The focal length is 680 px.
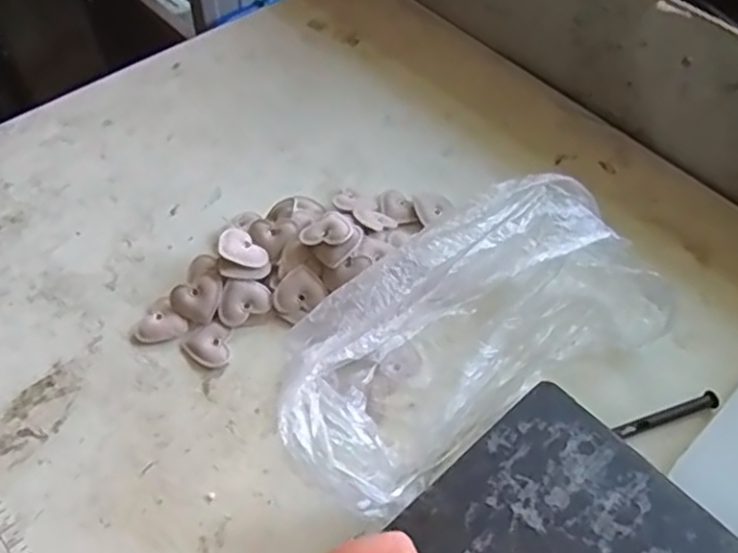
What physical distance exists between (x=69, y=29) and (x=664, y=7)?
815mm

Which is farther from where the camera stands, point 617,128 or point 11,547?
point 617,128

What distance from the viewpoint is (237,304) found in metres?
0.421

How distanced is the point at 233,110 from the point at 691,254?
1.162ft

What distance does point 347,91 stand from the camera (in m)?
0.552

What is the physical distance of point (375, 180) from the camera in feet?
1.637

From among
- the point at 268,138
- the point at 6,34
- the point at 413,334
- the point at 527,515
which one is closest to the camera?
the point at 527,515

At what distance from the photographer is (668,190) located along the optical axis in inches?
19.60

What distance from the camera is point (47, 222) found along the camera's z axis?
1.537 feet

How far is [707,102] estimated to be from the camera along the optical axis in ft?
1.566

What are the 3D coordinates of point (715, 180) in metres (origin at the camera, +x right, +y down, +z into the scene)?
(0.256, -0.071, 0.502)

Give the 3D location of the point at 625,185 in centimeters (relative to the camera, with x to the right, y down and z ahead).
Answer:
(19.1, -6.8, 50.7)

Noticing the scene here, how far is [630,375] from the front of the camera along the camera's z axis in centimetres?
40.7

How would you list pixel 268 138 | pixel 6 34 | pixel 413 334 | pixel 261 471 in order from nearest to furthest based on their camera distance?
pixel 261 471
pixel 413 334
pixel 268 138
pixel 6 34

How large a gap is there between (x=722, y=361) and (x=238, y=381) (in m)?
0.293

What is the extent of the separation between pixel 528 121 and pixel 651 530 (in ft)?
1.054

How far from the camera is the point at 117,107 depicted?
20.97 inches

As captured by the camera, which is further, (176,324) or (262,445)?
(176,324)

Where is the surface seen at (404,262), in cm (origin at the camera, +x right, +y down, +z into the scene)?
(1.8, -0.7, 35.7)

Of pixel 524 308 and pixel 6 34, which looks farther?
pixel 6 34

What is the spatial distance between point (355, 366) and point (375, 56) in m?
0.311

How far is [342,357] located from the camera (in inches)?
13.28

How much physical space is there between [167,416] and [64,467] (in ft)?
0.193
